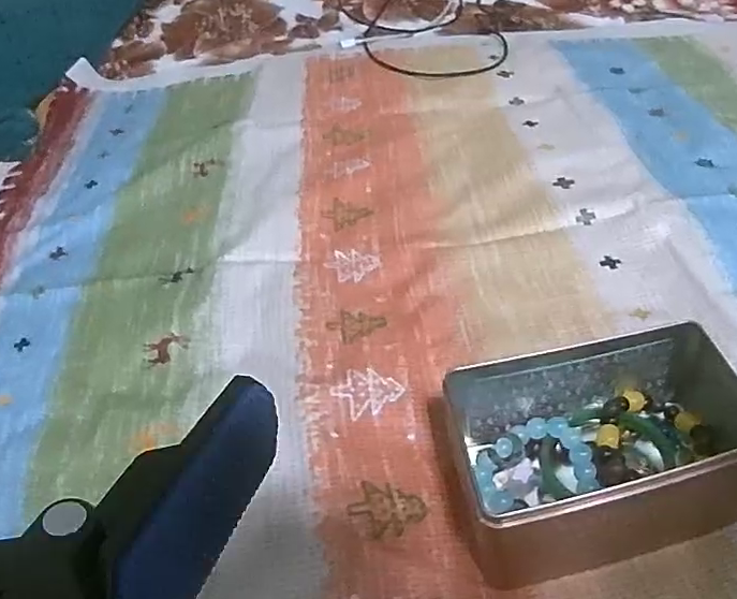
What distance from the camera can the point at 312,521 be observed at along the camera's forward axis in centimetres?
32.2

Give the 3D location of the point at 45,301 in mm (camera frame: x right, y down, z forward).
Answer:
(-266, 10, 494)

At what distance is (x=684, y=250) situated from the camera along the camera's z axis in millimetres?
449

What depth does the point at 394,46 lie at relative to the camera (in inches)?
31.26

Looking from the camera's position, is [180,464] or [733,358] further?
[733,358]

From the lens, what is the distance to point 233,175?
1.964 ft

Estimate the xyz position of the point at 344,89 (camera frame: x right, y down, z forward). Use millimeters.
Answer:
(-32, -229, 707)

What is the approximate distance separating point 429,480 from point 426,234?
0.734 feet

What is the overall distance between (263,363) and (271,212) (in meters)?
0.171

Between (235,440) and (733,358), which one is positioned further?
(733,358)

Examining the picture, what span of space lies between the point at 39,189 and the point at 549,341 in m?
0.525

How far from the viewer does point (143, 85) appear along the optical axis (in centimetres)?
79.6

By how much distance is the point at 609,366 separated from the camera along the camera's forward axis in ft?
1.073

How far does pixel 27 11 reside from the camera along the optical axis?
2.520 feet

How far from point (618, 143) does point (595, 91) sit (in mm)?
114

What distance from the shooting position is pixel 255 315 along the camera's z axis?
452mm

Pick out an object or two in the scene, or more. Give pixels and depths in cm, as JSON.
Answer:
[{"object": "striped bed cloth", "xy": [423, 160], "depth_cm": 58.9}, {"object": "small metal tin", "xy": [728, 466], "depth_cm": 25.2}, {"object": "teal blanket", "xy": [4, 31], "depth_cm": 73.9}]

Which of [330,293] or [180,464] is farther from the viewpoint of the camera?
[330,293]
